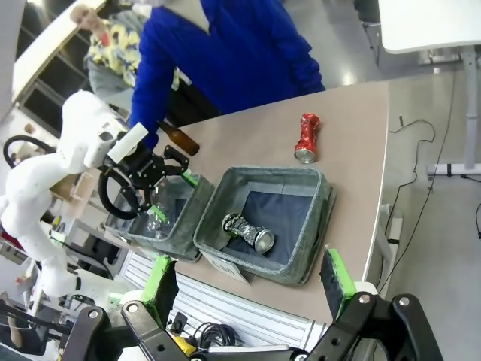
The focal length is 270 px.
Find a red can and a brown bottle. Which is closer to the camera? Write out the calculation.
Red can: pixel (306, 147), depth ≈ 62.4 cm
Brown bottle: pixel (176, 134), depth ≈ 96.3 cm
Comparison: 62.4 < 96.3
Closer to the camera: red can
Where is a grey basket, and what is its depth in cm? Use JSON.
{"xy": [239, 180], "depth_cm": 72.4}
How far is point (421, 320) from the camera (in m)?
0.076
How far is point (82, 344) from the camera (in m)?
0.072
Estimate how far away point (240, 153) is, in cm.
84.5
